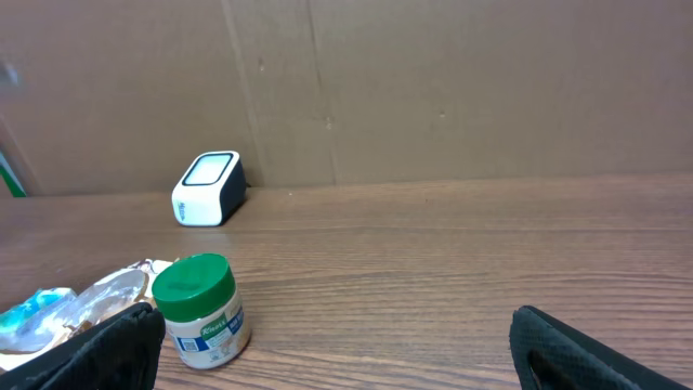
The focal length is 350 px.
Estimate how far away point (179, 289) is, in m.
0.292
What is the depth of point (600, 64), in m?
0.496
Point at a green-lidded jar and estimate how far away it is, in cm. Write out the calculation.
Position in the image: (193, 287)
Edge pixels: (183, 260), (223, 362)
Size in pixels = sqrt((223 - 183)**2 + (362 - 260)**2) = 110 px
Physical size ~ 9.8 cm
Depth = focal length * physical size / size in pixels = 350 * 9.8 / 110 = 31.2 cm
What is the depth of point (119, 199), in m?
0.750
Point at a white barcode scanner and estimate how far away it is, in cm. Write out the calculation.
Position in the image: (208, 196)
Edge pixels: (174, 188), (245, 188)
Size in pixels = 245 - 174 = 71 px
Physical size ~ 11.5 cm
Depth = focal length * physical size / size in pixels = 350 * 11.5 / 71 = 56.7 cm
